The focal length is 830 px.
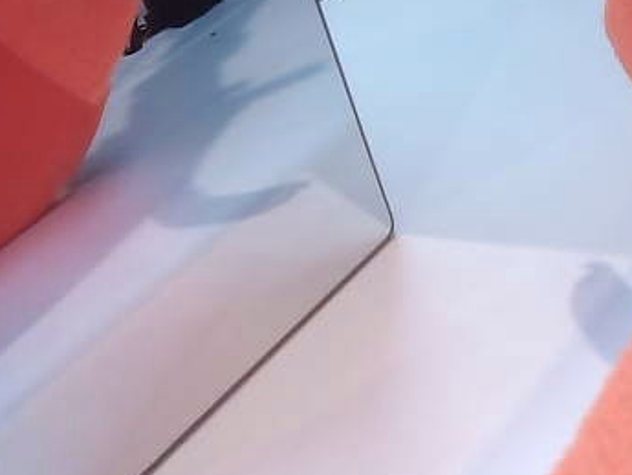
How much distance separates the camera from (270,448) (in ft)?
0.94

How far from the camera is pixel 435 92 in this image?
43.0 cm

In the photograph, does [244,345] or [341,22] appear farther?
[341,22]

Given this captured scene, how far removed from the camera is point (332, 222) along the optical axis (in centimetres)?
32.4

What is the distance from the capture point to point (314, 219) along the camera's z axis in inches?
12.42

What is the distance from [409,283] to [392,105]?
13.2 cm

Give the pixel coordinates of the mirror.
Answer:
(134, 294)

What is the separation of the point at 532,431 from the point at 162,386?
0.13m

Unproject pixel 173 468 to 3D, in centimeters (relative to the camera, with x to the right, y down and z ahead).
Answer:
(-5.0, 8.0, 29.0)

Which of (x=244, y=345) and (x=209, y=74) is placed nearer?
(x=209, y=74)

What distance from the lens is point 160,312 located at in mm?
278

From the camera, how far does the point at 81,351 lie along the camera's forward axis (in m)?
0.26

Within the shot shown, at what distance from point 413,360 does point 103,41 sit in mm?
147

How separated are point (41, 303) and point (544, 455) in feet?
0.52

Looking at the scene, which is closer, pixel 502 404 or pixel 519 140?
pixel 502 404

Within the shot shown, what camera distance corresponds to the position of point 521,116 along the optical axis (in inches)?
15.61

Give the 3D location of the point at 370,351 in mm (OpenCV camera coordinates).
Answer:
(20, 42, 308)

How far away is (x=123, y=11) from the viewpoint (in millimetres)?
237
